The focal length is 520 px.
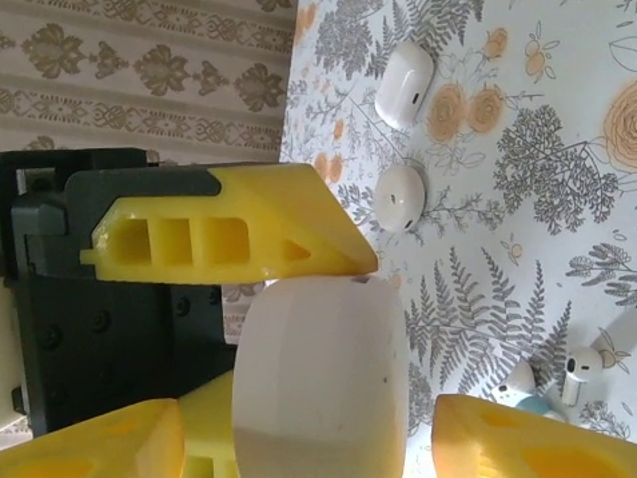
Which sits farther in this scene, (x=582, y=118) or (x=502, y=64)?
(x=502, y=64)

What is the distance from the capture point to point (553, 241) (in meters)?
0.266

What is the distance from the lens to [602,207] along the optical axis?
0.792 ft

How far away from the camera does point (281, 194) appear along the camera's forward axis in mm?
111

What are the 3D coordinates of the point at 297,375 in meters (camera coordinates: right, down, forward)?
(-0.004, 0.024, 0.091)

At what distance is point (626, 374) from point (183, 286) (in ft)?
0.618

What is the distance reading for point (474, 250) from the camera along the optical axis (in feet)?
1.051

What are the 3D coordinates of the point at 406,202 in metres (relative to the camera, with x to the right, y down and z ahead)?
(0.061, -0.026, 0.364)

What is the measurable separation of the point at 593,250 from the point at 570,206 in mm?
25

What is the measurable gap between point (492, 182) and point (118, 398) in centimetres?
23.9

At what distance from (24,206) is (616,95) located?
0.243 m

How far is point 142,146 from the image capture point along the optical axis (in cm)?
69.8

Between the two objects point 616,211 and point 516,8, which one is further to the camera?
point 516,8

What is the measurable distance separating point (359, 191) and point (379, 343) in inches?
14.98

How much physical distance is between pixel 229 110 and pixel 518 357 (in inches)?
22.19

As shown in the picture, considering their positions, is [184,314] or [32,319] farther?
[184,314]

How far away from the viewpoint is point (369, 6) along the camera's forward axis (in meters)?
0.473

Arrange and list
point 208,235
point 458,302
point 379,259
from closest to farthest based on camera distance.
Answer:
point 208,235, point 458,302, point 379,259

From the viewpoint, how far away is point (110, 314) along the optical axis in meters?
0.150

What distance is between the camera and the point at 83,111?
663 mm

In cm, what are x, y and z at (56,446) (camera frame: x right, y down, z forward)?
(-3.7, 2.9, 7.2)

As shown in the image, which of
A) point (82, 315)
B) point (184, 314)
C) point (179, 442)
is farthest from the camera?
point (184, 314)

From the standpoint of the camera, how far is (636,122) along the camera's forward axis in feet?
0.747
